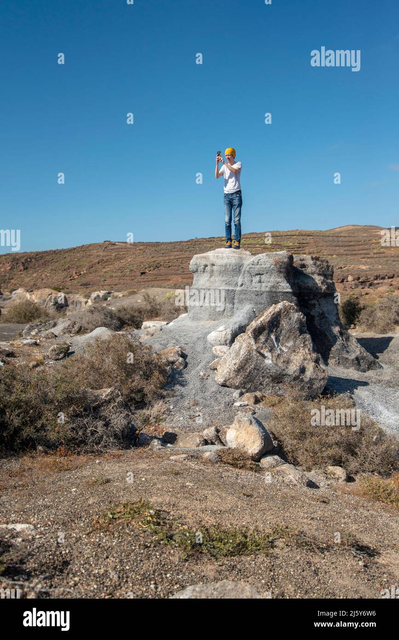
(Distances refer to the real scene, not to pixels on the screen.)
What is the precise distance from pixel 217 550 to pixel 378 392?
6.45 meters

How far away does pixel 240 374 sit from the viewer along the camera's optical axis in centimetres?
816

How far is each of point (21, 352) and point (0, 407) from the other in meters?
6.17

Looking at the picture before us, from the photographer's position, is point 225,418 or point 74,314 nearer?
point 225,418

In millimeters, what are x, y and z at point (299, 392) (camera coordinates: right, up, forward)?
(1843, -1329, 8062)

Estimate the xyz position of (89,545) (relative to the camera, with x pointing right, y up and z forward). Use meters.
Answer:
(-0.84, -1.72, 3.33)

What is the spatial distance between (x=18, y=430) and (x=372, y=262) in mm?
34720

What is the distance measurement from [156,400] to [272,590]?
207 inches

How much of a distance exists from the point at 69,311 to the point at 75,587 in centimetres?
2025

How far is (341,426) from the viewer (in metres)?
6.37

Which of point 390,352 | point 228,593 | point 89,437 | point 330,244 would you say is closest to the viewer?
point 228,593

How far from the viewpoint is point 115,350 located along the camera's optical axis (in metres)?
8.64

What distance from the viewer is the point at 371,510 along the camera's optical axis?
4867 mm

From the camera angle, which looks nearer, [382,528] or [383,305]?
[382,528]

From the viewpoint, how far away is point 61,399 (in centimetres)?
626

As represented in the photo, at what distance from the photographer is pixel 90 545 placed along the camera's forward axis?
3330 mm

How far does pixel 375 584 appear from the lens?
10.7 ft

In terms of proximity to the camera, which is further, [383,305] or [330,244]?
[330,244]

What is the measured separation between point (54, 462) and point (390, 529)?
3.84m

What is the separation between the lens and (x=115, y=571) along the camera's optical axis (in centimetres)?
303

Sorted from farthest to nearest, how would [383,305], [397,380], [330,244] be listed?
1. [330,244]
2. [383,305]
3. [397,380]

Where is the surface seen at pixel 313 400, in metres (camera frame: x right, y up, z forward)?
(2.12, -1.50, 8.16)
